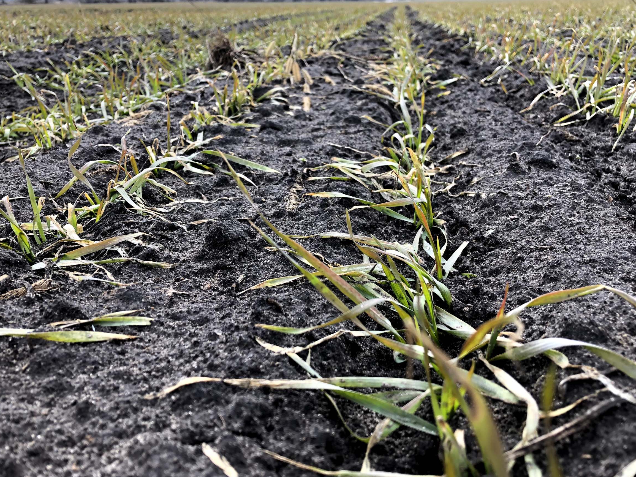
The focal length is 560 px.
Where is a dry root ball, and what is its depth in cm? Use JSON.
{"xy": [225, 53], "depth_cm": 63.2}
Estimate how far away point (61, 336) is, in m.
0.25
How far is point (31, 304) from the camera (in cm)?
26.2
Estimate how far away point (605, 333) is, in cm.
24.0
